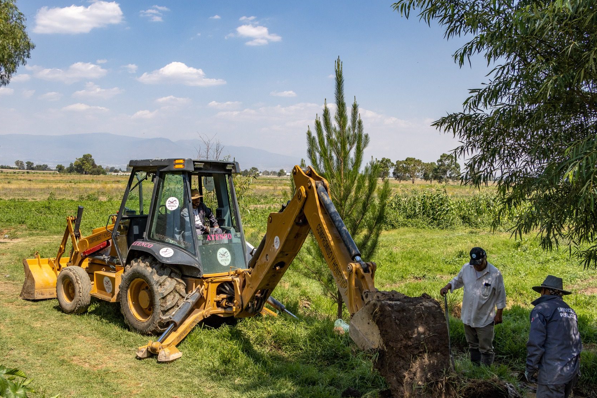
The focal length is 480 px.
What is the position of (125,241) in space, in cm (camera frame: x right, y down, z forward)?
(-293, 71, 817)

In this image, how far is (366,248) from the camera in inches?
301

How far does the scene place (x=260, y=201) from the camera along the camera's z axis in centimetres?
3656

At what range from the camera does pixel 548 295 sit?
4531 mm

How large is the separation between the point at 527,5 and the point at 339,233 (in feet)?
8.97

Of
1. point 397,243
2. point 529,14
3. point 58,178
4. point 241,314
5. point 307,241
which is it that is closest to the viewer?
point 529,14

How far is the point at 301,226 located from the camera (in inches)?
220

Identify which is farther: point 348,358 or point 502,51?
point 348,358

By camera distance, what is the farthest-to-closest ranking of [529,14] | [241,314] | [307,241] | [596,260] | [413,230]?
[413,230], [307,241], [241,314], [596,260], [529,14]

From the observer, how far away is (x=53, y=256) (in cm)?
1404

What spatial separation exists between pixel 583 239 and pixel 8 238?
18.8m

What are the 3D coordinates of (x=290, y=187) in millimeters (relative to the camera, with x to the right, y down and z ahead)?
(-136, -192, 7799)

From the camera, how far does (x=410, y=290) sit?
34.2 feet

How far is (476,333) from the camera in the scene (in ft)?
20.2

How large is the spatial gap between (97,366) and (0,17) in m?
10.3

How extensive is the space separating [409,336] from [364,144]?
13.5 feet

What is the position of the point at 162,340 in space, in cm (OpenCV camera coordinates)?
(-177, 184, 630)

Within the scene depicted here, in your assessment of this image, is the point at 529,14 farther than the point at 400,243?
No

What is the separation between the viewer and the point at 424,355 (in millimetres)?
3978

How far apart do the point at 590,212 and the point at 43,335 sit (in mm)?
7291

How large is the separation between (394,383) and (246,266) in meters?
3.75

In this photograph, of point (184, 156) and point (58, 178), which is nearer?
point (184, 156)

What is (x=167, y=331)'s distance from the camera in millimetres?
6405
